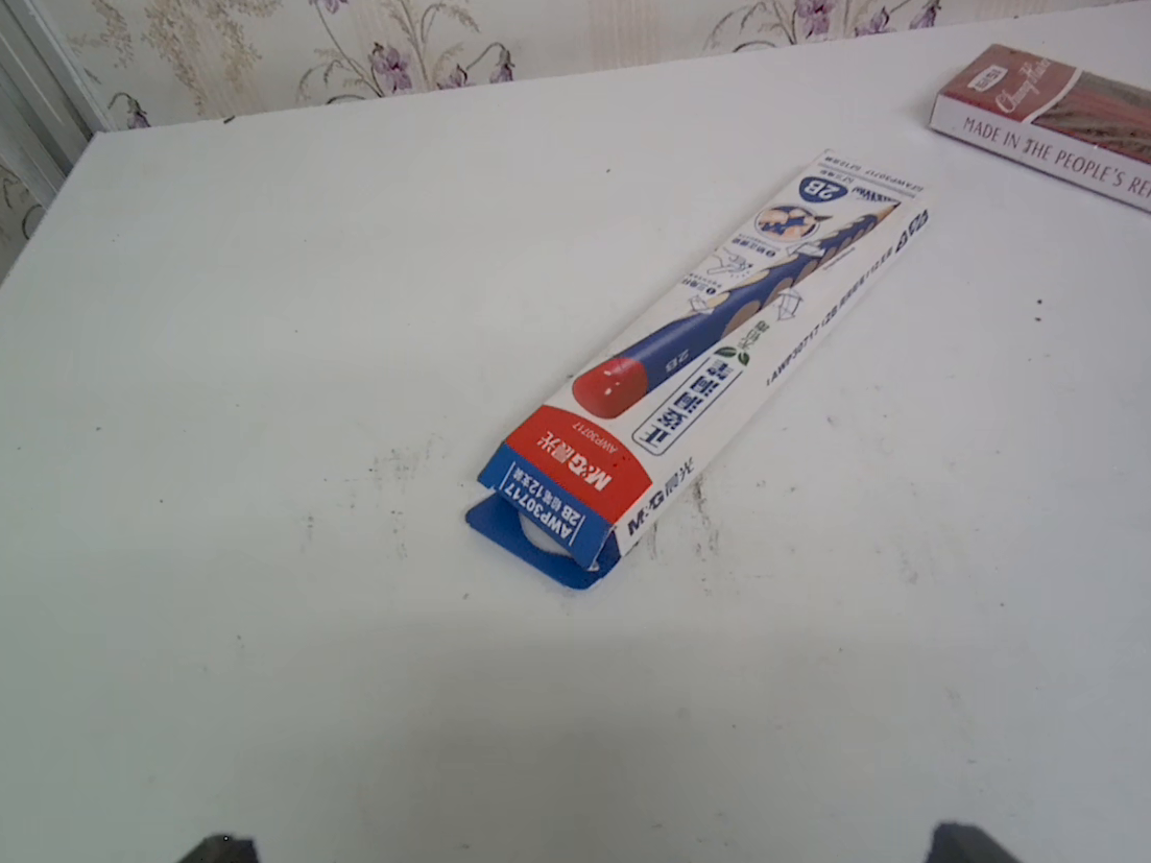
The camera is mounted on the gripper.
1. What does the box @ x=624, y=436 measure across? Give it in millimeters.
Best guess: 52 millimeters.
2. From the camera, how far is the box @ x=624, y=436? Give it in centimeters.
Estimated at 21.2 centimeters.
